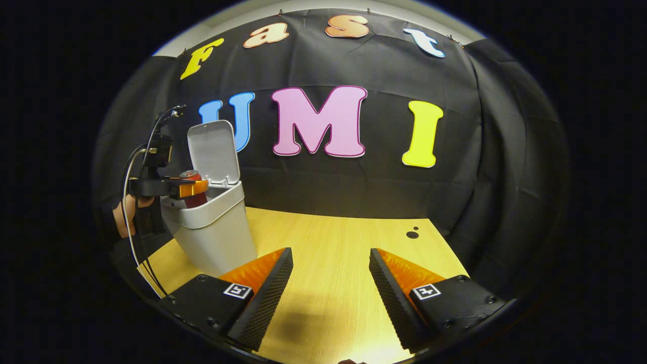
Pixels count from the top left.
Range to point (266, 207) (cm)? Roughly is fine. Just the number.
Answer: 78
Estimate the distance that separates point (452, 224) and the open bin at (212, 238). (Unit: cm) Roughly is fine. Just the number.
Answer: 115
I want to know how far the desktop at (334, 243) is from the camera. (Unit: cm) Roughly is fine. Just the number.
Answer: 58
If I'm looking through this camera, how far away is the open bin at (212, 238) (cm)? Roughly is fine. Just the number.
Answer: 26
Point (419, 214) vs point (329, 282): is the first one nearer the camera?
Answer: No.
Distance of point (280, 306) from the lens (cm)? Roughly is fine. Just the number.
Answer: 28
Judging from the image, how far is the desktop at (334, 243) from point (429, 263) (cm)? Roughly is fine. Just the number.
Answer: 39
